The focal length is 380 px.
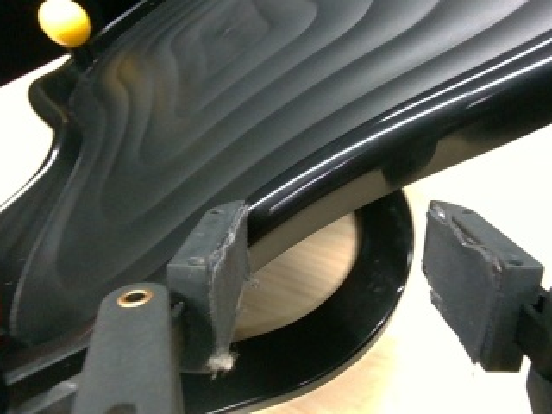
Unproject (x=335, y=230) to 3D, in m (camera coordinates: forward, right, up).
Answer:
(0.298, 0.048, -0.019)

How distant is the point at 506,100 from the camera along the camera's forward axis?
0.102 m

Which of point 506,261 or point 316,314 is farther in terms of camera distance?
point 316,314

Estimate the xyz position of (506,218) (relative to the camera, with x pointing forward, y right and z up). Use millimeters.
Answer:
(291, 188, -9)

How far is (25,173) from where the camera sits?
15.13 inches

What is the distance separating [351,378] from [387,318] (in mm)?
43

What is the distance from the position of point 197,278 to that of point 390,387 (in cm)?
18.8

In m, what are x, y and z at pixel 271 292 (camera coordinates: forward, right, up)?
(0.266, -0.002, -0.060)

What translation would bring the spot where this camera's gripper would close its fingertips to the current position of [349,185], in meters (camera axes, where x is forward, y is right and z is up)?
(0.004, 0.005, 0.013)

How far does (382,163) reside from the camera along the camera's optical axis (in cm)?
11.0

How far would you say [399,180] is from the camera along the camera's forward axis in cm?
12.4

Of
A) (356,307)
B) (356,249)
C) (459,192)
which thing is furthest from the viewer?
(459,192)

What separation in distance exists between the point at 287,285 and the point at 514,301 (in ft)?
0.683

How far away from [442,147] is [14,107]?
20.74 inches

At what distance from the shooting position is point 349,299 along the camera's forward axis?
0.817 ft

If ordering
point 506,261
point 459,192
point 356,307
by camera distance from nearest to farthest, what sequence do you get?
point 506,261 < point 356,307 < point 459,192

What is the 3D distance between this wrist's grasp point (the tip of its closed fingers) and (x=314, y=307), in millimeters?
156

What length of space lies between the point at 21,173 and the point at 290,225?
14.43 inches

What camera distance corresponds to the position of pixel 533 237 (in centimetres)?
27.5

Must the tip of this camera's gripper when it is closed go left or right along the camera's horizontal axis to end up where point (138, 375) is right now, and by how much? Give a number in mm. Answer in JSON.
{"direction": "left", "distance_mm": 36}

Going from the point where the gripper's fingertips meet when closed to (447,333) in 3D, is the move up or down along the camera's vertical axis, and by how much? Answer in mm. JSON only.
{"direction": "down", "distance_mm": 75}

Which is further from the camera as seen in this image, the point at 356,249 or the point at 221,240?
the point at 356,249

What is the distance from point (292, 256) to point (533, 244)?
185mm

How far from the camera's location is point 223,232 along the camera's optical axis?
88mm

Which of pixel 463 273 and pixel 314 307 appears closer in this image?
pixel 463 273

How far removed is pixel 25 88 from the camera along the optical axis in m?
0.506

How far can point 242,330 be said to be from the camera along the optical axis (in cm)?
24.9
